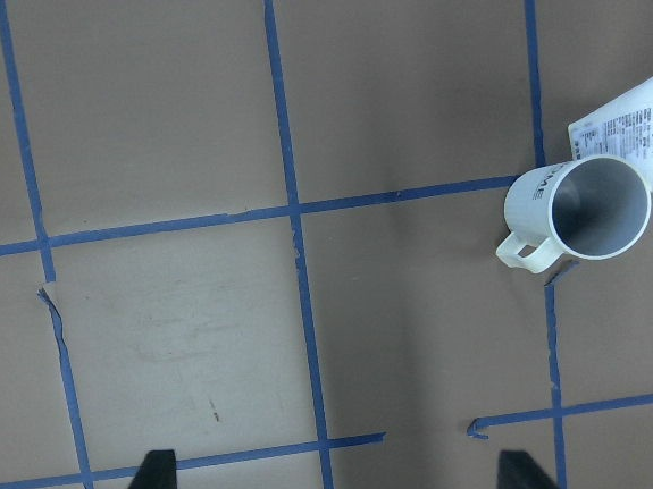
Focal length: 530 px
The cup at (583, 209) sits 448 millimetres from the gripper's fingertips.
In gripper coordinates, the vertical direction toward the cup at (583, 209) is up.
